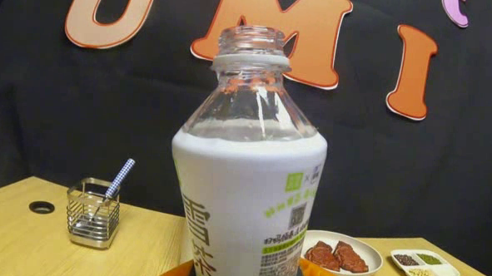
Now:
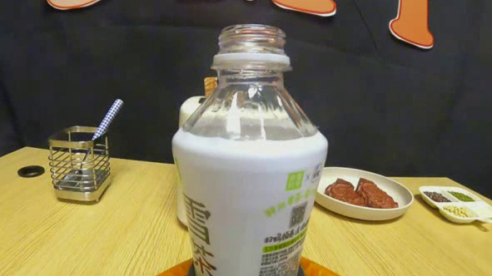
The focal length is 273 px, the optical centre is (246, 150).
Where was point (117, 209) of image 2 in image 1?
[127, 257]
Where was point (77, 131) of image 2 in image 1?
[91, 183]
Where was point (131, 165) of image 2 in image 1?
[137, 212]
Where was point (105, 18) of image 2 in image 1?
[122, 65]
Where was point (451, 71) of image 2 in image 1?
[439, 138]
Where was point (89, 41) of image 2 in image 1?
[105, 87]
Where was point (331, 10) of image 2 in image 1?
[334, 83]
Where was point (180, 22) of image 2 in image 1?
[193, 82]
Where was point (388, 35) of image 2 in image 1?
[383, 108]
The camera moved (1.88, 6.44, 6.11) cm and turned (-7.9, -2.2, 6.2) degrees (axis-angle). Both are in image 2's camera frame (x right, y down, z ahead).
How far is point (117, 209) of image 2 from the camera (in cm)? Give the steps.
In image 1: (127, 257)
Lens distortion: too large to triangulate
Depth by eye: about 31.1 cm
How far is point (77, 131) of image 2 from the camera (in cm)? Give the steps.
In image 1: (91, 183)
Lens distortion: too large to triangulate
Depth by eye: about 35.9 cm
